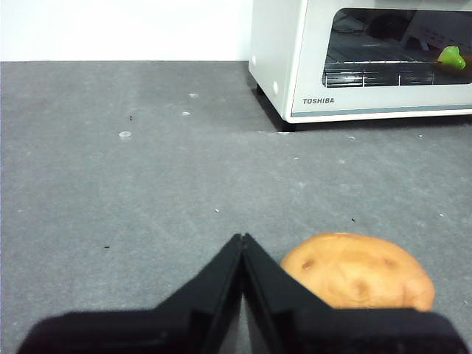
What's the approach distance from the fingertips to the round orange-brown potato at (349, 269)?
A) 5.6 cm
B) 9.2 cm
A
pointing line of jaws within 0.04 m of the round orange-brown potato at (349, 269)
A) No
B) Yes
A
